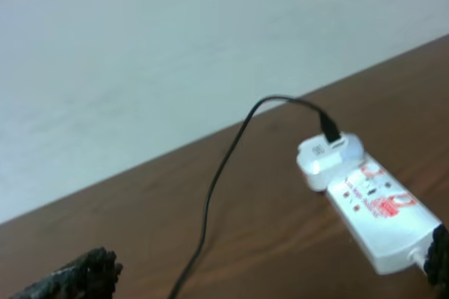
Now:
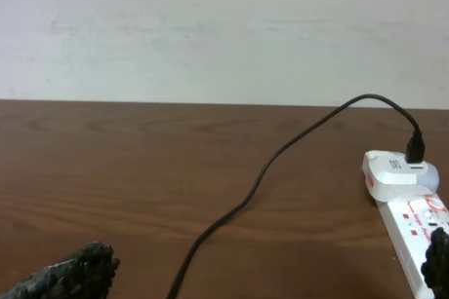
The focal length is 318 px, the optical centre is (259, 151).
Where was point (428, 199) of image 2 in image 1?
[363, 167]
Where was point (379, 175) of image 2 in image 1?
[307, 167]
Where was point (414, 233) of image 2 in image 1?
[356, 208]
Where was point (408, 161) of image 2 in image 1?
[328, 141]
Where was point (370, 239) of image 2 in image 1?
[326, 229]
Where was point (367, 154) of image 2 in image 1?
[299, 147]
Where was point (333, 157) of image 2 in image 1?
[274, 161]
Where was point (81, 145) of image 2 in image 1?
[37, 256]
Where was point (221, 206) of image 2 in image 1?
[181, 260]
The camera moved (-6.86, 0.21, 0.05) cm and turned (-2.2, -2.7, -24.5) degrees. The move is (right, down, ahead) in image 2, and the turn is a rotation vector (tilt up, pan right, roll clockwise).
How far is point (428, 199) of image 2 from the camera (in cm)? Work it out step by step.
Same point in image 1: (363, 167)
Lens distortion: small
Without the rotation = (363, 167) rotated by (2.2, 2.7, 24.5) degrees = (365, 201)
Shift in x = 365 - 428 = -63 px
Pixels from centre = 365 - 259 = 106 px
Depth = (focal length · move right - pixels from centre · move ahead) / shift = (318 · (-6.86) - 106 · 0.05) / (-63) = (-2181.48 - 5.3) / (-63) = -2186.78 / (-63) = 34.7 cm
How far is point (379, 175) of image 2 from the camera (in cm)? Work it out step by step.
Same point in image 1: (307, 167)
Lens distortion: small
Without the rotation = (307, 167) rotated by (2.2, 2.7, 24.5) degrees = (313, 177)
Shift in x = 313 - 379 = -66 px
Pixels from centre = 313 - 259 = 54 px
Depth = (focal length · move right - pixels from centre · move ahead) / shift = (318 · (-6.86) - 54 · 0.05) / (-66) = (-2181.48 - 2.7) / (-66) = -2184.18 / (-66) = 33.1 cm
